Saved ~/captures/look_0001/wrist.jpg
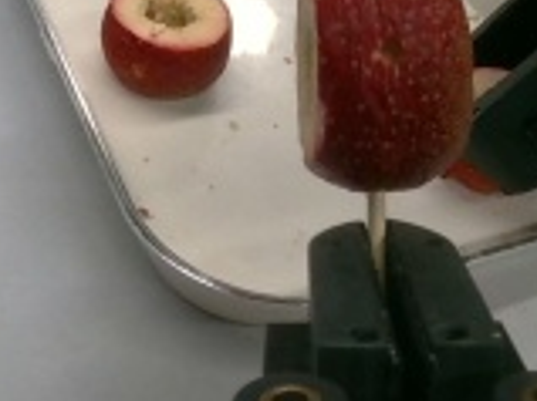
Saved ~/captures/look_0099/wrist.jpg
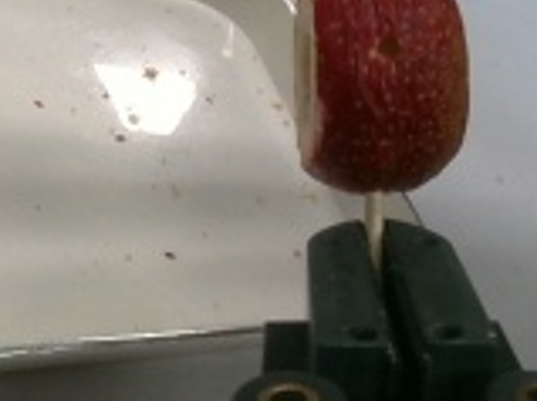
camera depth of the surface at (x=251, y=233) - 18.6 cm
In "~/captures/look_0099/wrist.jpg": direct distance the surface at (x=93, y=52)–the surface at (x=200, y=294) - 8.3 cm
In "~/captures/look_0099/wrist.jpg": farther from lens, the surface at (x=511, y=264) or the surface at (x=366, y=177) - the surface at (x=511, y=264)
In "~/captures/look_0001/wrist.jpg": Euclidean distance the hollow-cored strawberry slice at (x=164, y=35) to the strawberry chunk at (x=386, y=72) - 9.3 cm
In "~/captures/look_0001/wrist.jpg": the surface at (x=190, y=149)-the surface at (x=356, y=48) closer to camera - the surface at (x=356, y=48)
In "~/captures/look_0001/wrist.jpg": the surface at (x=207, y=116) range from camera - 17.5 cm
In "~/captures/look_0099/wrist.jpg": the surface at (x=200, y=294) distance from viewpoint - 16.5 cm
